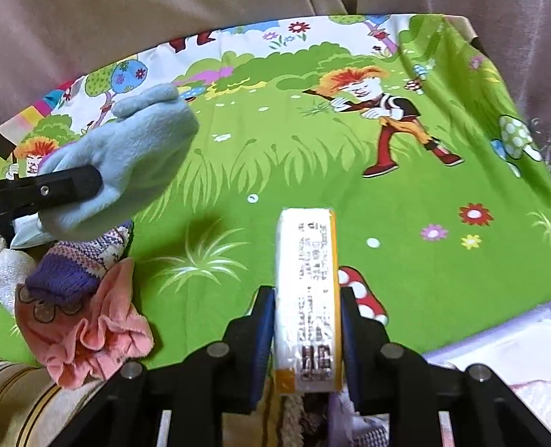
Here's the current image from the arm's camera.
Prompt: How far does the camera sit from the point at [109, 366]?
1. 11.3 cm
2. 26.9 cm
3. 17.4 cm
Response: 3. 17.4 cm

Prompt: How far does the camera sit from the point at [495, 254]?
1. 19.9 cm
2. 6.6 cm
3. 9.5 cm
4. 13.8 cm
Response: 1. 19.9 cm

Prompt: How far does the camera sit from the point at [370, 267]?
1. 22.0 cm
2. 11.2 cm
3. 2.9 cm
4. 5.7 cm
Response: 1. 22.0 cm

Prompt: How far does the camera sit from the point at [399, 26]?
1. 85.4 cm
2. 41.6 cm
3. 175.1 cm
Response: 2. 41.6 cm

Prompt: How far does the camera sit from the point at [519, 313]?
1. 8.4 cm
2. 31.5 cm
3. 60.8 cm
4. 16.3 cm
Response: 4. 16.3 cm

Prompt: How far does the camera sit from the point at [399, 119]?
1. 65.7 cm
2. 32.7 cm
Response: 2. 32.7 cm

